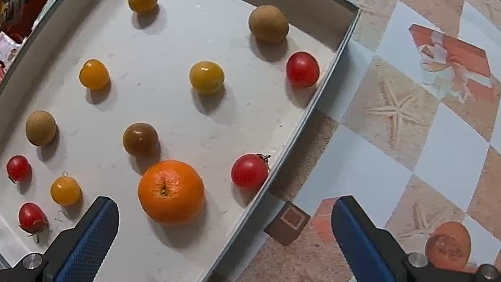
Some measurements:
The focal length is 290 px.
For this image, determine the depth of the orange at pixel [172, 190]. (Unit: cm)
About 15.3 centimetres.
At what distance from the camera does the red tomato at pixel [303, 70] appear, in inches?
Somewhere near 6.9 inches.
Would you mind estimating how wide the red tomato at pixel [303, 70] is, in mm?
My estimate is 21 millimetres.
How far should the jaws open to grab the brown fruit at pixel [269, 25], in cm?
roughly 2.7 centimetres
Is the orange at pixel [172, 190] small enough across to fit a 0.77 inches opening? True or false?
False.
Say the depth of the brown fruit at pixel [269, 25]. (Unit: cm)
The brown fruit at pixel [269, 25] sits about 18.3 centimetres away.
